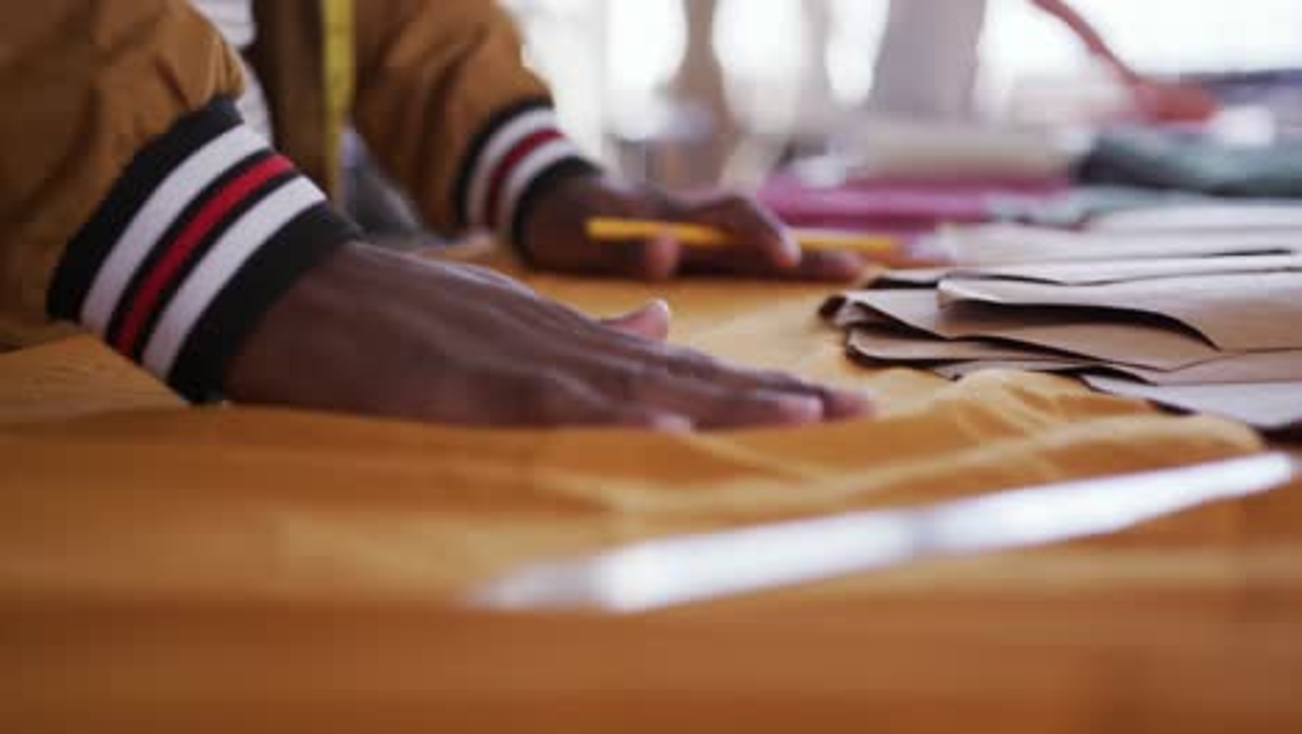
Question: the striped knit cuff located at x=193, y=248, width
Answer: About 7.9 cm.

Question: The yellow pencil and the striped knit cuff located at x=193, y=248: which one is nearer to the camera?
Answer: The striped knit cuff.

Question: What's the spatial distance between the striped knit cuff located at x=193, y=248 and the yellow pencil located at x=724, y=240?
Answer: About 38.8 cm.

